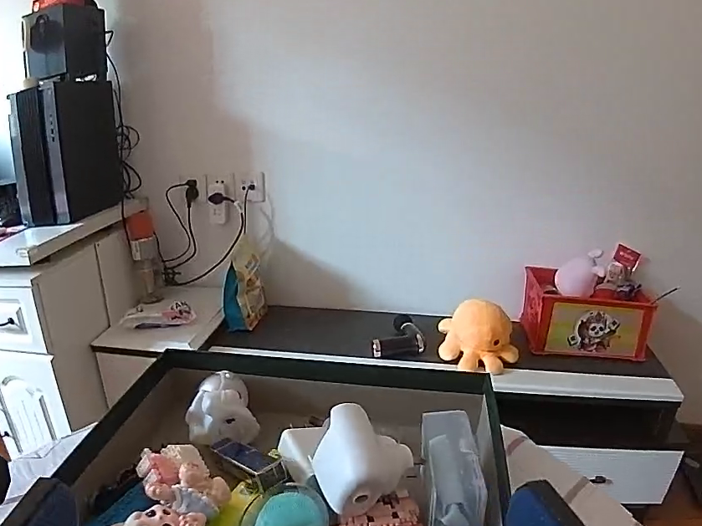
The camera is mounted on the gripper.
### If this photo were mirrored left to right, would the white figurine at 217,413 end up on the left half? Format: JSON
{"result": "no"}

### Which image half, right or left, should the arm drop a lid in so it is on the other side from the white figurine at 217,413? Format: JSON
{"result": "right"}

